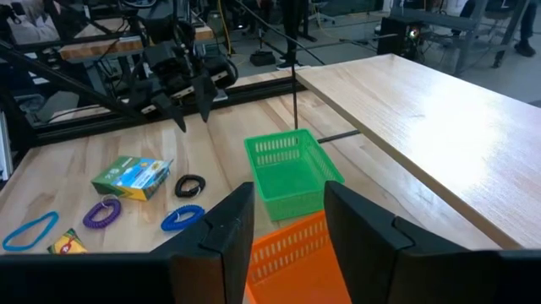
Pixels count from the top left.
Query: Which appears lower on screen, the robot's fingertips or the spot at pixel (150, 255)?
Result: the spot at pixel (150, 255)
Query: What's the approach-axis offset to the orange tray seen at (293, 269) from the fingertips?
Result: about 0.153 m
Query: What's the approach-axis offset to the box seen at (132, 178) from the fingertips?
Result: about 0.298 m
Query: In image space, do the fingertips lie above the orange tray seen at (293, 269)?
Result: yes
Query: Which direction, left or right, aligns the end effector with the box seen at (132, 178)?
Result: left
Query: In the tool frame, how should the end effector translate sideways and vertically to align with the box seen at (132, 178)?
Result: 0.229 m left and 0.139 m down
